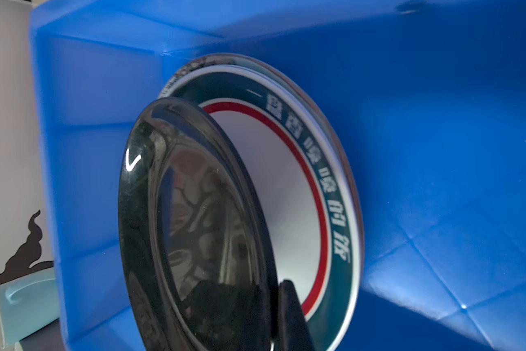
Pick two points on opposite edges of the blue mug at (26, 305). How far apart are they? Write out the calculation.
Physical size ≈ 8.2 cm
Opposite edges: (16, 278), (36, 331)
Size in pixels = √((36 - 16)² + (331 - 278)²) = 57 px
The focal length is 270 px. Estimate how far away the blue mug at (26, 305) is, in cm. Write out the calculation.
Distance from the camera = focal length · physical size / size in pixels = 270 · 8.2 / 57 = 38.8 cm
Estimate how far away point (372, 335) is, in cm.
16.3
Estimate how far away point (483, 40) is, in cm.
11.9
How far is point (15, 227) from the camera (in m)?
0.537
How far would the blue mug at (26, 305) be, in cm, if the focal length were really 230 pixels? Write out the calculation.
Distance from the camera = focal length · physical size / size in pixels = 230 · 8.2 / 57 = 33.1 cm
